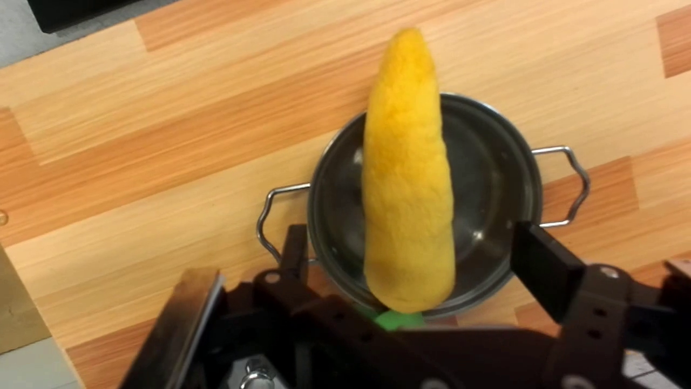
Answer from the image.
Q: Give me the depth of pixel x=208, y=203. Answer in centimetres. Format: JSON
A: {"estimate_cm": 20.9}
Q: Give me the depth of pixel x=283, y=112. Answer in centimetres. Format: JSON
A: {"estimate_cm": 20.0}
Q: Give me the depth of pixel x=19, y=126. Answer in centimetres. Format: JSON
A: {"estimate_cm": 19.7}
